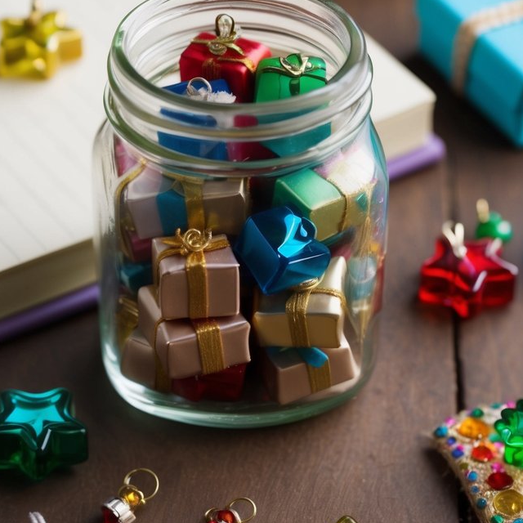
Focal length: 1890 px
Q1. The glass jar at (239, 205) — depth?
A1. 40.9 centimetres

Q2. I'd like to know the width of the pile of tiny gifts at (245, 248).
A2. 5.7 centimetres

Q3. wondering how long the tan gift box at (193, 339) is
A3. 2.5 centimetres

